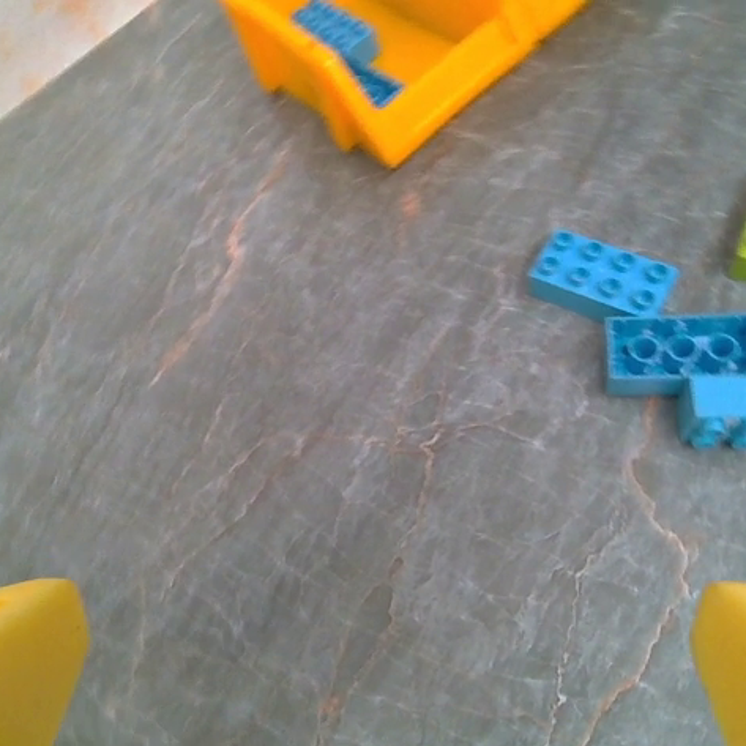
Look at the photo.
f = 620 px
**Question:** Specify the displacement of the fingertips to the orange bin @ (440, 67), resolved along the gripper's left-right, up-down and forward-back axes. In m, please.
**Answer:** Right: 0.029m; up: 0.079m; forward: 0.324m.

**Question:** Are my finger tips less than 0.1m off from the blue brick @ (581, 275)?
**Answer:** No.

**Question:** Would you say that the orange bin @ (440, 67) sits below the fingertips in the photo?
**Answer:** No.

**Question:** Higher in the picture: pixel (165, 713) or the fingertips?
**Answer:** The fingertips.

